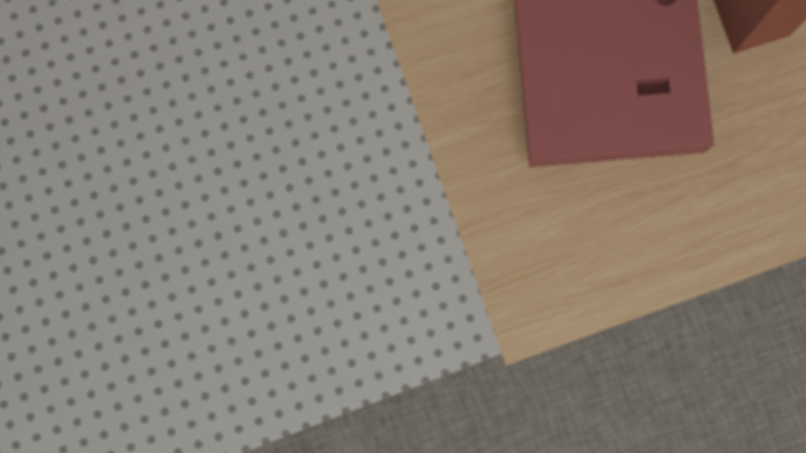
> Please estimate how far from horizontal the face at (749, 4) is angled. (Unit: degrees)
90
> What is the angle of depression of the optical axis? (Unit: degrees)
82
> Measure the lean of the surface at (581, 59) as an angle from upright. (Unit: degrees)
90
